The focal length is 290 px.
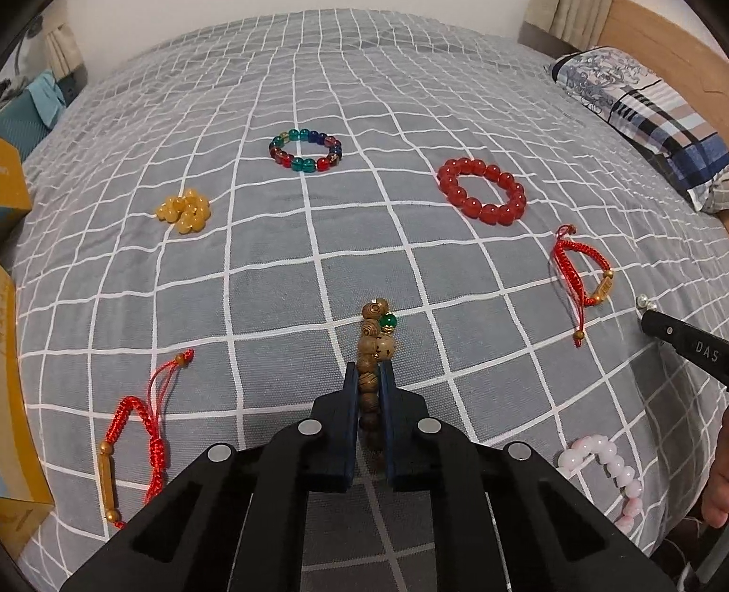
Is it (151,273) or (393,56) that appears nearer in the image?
(151,273)

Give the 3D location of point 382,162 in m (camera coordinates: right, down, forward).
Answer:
(0.014, -0.102, 0.204)

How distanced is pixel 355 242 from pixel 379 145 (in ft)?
0.382

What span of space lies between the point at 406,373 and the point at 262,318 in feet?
0.236

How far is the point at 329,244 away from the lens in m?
0.156

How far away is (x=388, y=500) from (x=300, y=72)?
1.786 feet

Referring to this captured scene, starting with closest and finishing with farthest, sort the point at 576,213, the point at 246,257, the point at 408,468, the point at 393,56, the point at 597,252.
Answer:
1. the point at 408,468
2. the point at 246,257
3. the point at 597,252
4. the point at 576,213
5. the point at 393,56

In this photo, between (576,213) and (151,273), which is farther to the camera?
(576,213)

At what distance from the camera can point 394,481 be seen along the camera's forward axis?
62 millimetres

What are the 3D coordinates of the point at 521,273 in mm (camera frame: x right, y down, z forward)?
(97, -15, 161)

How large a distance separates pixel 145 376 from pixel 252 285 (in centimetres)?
7.7

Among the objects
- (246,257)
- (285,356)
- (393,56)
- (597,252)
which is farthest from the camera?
(393,56)

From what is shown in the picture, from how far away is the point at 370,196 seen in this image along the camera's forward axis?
179mm

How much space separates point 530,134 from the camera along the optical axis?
0.286 meters

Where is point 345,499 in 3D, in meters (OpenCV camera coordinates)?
(-0.008, 0.081, 0.095)

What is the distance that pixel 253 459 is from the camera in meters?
0.066

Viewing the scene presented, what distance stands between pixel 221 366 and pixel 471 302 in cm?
13.0

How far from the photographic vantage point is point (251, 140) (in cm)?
21.7

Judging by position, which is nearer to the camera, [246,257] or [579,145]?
[246,257]

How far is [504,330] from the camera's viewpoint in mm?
140

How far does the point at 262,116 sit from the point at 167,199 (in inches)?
5.81

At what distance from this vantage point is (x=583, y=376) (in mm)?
127

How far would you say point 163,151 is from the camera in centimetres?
21.3
